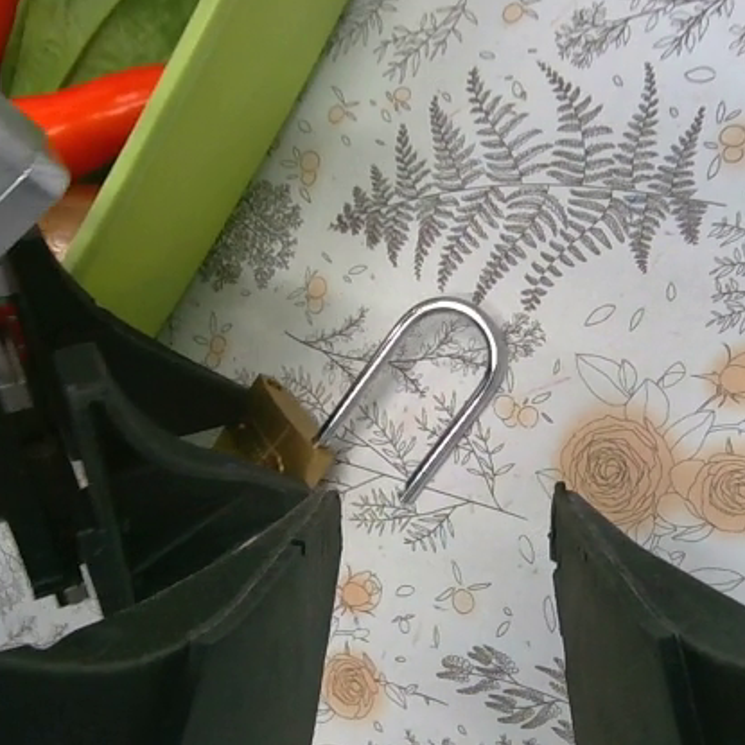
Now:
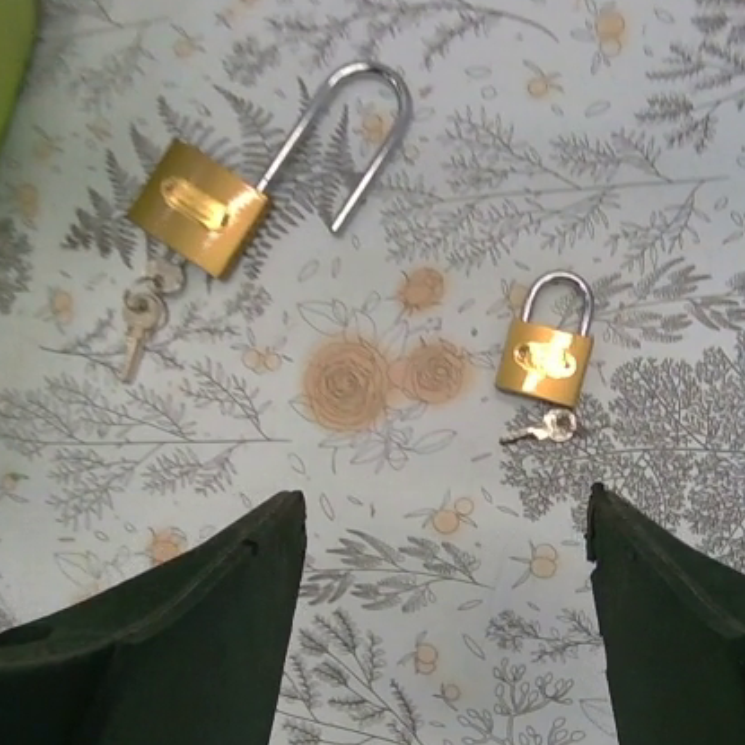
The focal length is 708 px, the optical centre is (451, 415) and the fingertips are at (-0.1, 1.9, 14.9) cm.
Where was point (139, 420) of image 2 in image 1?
[363, 442]
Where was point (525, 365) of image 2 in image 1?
out of view
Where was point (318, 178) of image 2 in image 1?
[641, 199]
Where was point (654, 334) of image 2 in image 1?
out of view
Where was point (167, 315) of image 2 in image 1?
[421, 329]
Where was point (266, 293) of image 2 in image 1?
[541, 331]
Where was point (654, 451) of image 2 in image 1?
out of view
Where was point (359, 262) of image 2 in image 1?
[669, 320]
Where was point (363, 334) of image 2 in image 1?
[650, 414]
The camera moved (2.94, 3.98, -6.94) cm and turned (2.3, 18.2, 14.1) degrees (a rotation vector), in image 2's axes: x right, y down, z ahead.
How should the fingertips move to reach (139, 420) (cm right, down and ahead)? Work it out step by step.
Same point in image 1: (363, 442)
Lens distortion: small
Without the rotation = (363, 442) rotated by (-2.3, -18.2, -14.1) degrees = (133, 527)
Parallax in y = 527 - 420 = 107 px
Pixels from centre = 527 - 415 = 112 px
Depth = (focal length × move down - pixels from centre × move ahead) / parallax = (708 × 3.98 - 112 × (-6.94)) / 107 = (2817.84 - (-777.28)) / 107 = 3595.12 / 107 = 33.6 cm
Right of the camera = (x - centre x) × depth / focal length = (139 - 451) × 33.6 / 708 = -14.8 cm
Down from the camera = (y - centre y) × depth / focal length = (420 - 415) × 33.6 / 708 = 0.2 cm
Offset = (right, down, depth) - fingertips = (-14.8, 0.2, 33.6) - (-0.1, 1.9, 14.9) = (-14.7, -1.7, 18.7) cm
Between the fingers? no
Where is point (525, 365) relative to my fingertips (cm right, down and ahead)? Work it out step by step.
Same point in image 1: out of view, so can't triangulate
Depth by eye ≈ 30.6 cm
Right of the camera = (x - centre x) × depth / focal length = (525 - 451) × 30.6 / 708 = 3.2 cm
Down from the camera = (y - centre y) × depth / focal length = (365 - 415) × 30.6 / 708 = -2.2 cm
Offset = (right, down, depth) - fingertips = (3.2, -2.2, 30.6) - (-0.1, 1.9, 14.9) = (3.3, -4.1, 15.7) cm
Between the fingers? no
